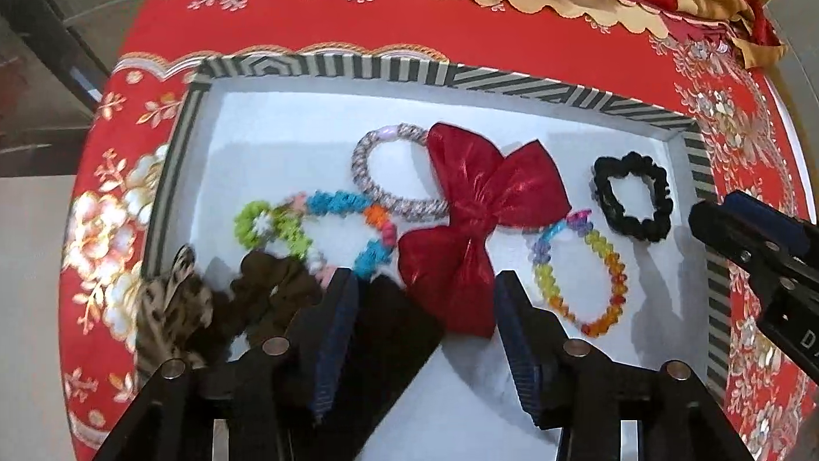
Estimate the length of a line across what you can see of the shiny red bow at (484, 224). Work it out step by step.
Real span ≈ 9.0 cm
Edges: (455, 331), (503, 156)
Apparent span = √((503 − 455)² + (331 − 156)²) = 181 px
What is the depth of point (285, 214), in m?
0.173
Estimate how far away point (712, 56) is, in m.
0.289
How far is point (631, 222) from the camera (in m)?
0.191
